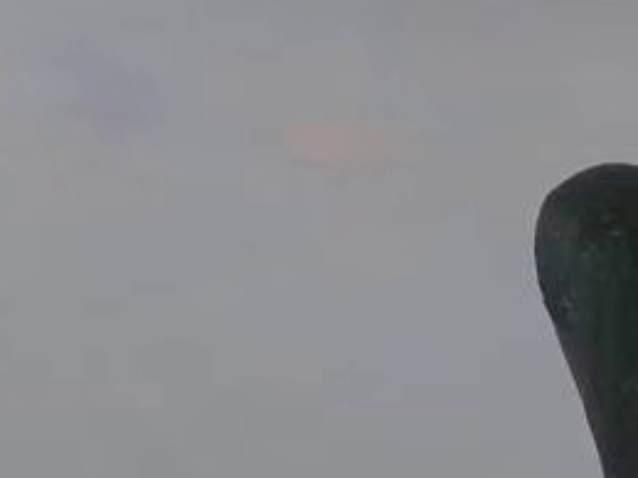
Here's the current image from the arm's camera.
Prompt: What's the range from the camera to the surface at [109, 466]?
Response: 25.6 cm

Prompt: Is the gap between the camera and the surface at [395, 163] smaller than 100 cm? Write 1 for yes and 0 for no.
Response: 1

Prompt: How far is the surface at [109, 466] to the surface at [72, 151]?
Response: 18.8 cm

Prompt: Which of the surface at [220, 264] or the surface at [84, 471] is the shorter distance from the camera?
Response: the surface at [84, 471]

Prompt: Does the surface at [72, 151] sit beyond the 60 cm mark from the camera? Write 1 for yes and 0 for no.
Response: 0

